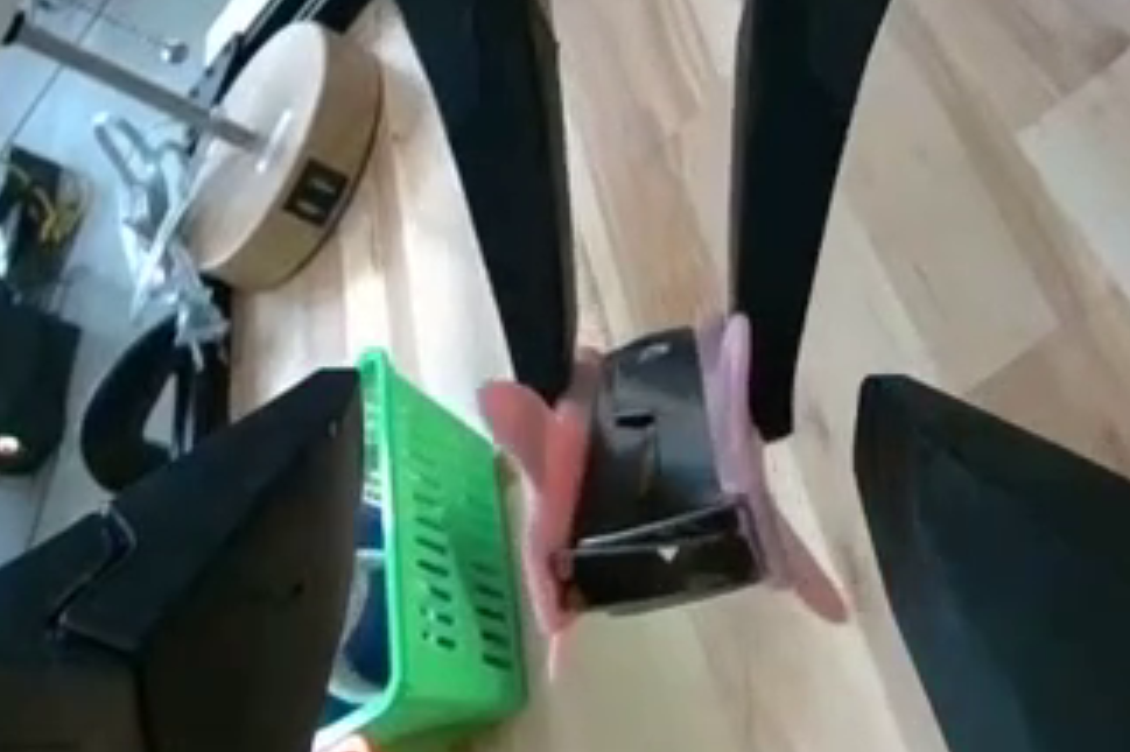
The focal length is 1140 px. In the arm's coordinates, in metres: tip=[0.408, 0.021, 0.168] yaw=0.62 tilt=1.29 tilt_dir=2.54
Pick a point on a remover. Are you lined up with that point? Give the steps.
Remover: at (648, 473)
Going straight down, the gripper lands at: (634, 443)
Error right in the picture ~ 0.002 m
Error up in the picture ~ -0.004 m
Picture right, in the arm's axes = (cos(yaw), sin(yaw)) = (cos(0.62), sin(0.62)) = (0.814, 0.581)
Picture up, in the arm's axes = (-sin(yaw), cos(yaw)) = (-0.581, 0.814)
Move = error right * picture right + error up * picture up = 0.002 * (0.814, 0.581) + (-0.004) * (-0.581, 0.814) = (0.004, -0.002) m
Target = tip + move = (0.408, 0.021) + (0.004, -0.002) = (0.412, 0.019) m
Distance to move = sqrt(0.004**2 + (-0.002)**2) = 0.004 m
Lined up (within 0.02 m)? 0.004 < 0.02, so yes
